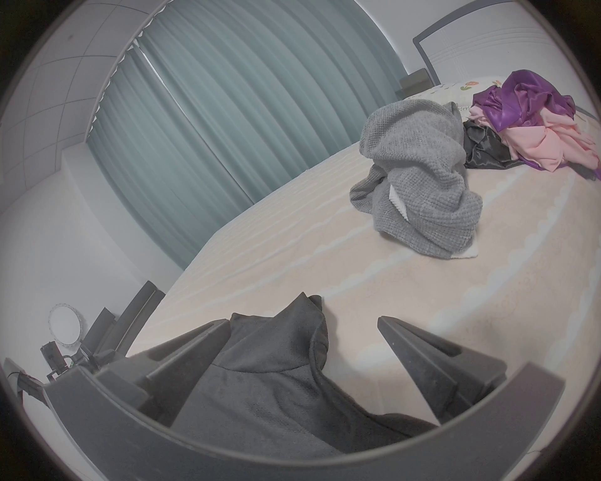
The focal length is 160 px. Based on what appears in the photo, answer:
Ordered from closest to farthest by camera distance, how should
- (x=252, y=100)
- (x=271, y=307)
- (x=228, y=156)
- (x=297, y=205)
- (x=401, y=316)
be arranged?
(x=401, y=316) < (x=271, y=307) < (x=297, y=205) < (x=252, y=100) < (x=228, y=156)

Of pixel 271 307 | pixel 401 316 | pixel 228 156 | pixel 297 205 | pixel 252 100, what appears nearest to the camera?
pixel 401 316

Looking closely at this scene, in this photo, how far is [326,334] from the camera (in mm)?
124

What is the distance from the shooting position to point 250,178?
1314 millimetres

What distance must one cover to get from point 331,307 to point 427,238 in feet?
0.35

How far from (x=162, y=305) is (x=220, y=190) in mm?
1118

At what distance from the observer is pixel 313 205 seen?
388 millimetres

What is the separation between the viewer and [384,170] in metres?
0.20

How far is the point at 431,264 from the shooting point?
11.7 centimetres

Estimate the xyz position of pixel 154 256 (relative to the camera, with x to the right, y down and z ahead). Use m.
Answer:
(-1.977, 0.212, 1.727)

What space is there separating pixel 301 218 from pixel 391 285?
268 millimetres

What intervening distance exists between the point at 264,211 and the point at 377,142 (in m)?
0.57

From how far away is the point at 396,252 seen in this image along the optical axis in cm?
15.0

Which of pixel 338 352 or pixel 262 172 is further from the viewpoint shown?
pixel 262 172

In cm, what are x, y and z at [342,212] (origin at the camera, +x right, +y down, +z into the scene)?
(7.5, -4.9, 27.7)

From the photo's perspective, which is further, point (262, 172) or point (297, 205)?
point (262, 172)

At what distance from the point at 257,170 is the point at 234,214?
49.2cm

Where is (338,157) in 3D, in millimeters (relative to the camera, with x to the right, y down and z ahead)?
(188, -406, 732)

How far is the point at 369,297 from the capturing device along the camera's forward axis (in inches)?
5.24

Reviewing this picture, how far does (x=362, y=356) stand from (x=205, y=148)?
64.60 inches

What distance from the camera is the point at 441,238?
0.10m

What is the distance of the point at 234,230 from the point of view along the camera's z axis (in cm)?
76.5
